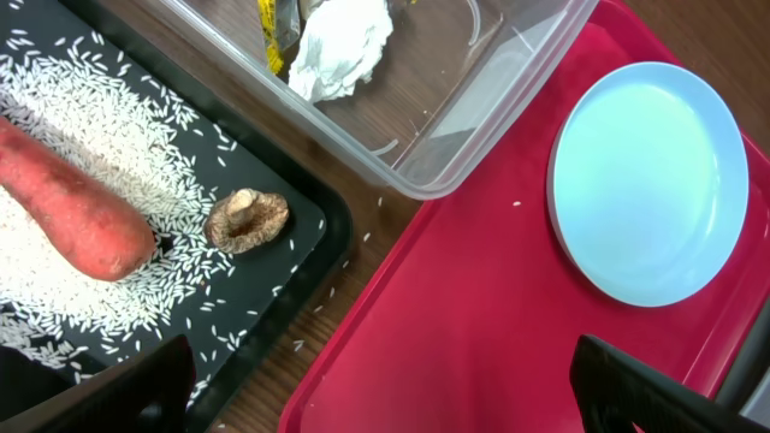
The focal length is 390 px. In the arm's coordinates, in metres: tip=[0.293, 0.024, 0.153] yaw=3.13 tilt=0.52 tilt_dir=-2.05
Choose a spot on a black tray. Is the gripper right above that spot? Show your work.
Black tray: at (262, 167)
Spot straight below the gripper: (323, 271)
Offset right in the picture ≈ -0.037 m
Offset up in the picture ≈ 0.065 m
Picture right, in the arm's axes = (cos(yaw), sin(yaw)) = (cos(3.13), sin(3.13)) = (-1.000, 0.012)
Picture up, in the arm's axes = (-sin(yaw), cos(yaw)) = (-0.012, -1.000)
Move = offset right × picture right + offset up × picture up = -0.037 × (-1.000, 0.012) + 0.065 × (-0.012, -1.000) = (0.036, -0.065) m
Target = tip + move = (0.293, 0.024) + (0.036, -0.065) = (0.329, -0.041) m
Distance to move = √(0.036² + (-0.065)²) = 0.074 m
Lined up (within 0.02 m)? 0.074 ≥ 0.02, so no
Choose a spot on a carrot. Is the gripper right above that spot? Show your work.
Carrot: at (98, 230)
Spot straight below the gripper: (323, 271)
Offset right in the picture ≈ -0.111 m
Offset up in the picture ≈ 0.027 m
Picture right, in the arm's axes = (cos(yaw), sin(yaw)) = (cos(3.13), sin(3.13)) = (-1.000, 0.012)
Picture up, in the arm's axes = (-sin(yaw), cos(yaw)) = (-0.012, -1.000)
Move = offset right × picture right + offset up × picture up = -0.111 × (-1.000, 0.012) + 0.027 × (-0.012, -1.000) = (0.111, -0.028) m
Target = tip + move = (0.293, 0.024) + (0.111, -0.028) = (0.404, -0.004) m
Distance to move = √(0.111² + (-0.028)²) = 0.114 m
Lined up (within 0.02 m)? 0.114 ≥ 0.02, so no
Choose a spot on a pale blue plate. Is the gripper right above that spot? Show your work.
Pale blue plate: at (647, 181)
Spot straight below the gripper: (323, 271)
Offset right in the picture ≈ 0.261 m
Offset up in the picture ≈ 0.065 m
Picture right, in the arm's axes = (cos(yaw), sin(yaw)) = (cos(3.13), sin(3.13)) = (-1.000, 0.012)
Picture up, in the arm's axes = (-sin(yaw), cos(yaw)) = (-0.012, -1.000)
Move = offset right × picture right + offset up × picture up = 0.261 × (-1.000, 0.012) + 0.065 × (-0.012, -1.000) = (-0.262, -0.062) m
Target = tip + move = (0.293, 0.024) + (-0.262, -0.062) = (0.031, -0.038) m
Distance to move = √((-0.262)² + (-0.062)²) = 0.269 m
Lined up (within 0.02 m)? 0.269 ≥ 0.02, so no
